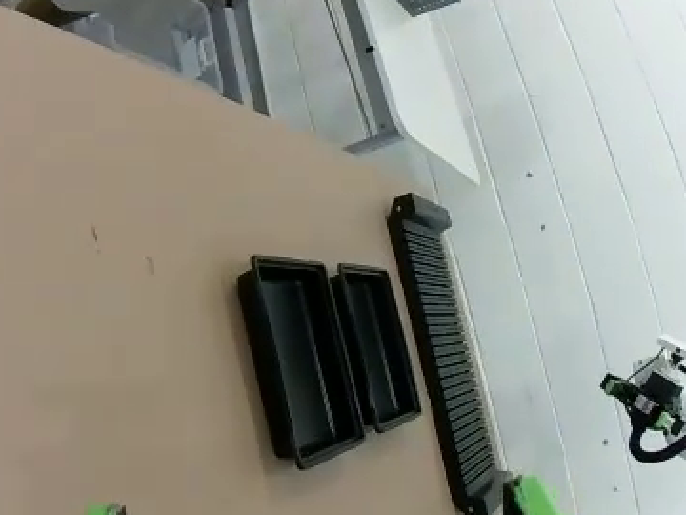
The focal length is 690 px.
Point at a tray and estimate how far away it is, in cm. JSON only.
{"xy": [328, 393], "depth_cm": 69.1}
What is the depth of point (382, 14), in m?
1.363
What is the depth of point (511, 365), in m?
2.067
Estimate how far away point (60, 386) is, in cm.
39.8
